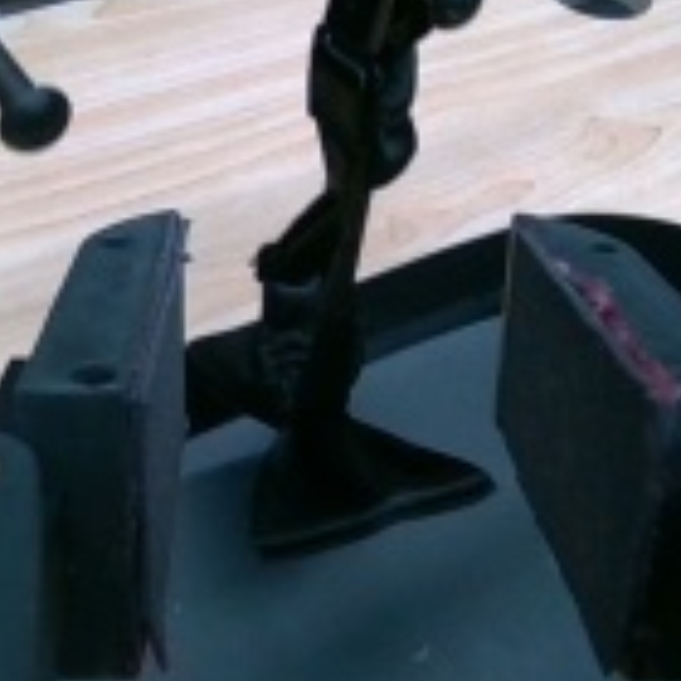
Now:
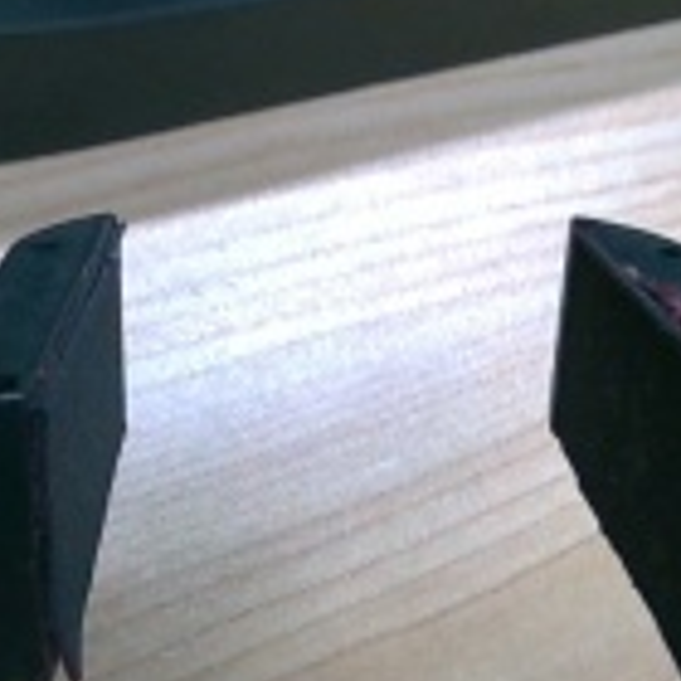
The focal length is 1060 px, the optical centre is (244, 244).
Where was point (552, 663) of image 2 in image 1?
out of view
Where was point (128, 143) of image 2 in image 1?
out of view
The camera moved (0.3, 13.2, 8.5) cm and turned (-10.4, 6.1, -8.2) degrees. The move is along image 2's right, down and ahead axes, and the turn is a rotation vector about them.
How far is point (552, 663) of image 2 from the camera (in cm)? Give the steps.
In image 1: out of view, so can't triangulate
Depth ≈ 13.7 cm
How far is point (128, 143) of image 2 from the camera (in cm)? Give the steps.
In image 1: out of view, so can't triangulate
Depth ≈ 16.4 cm
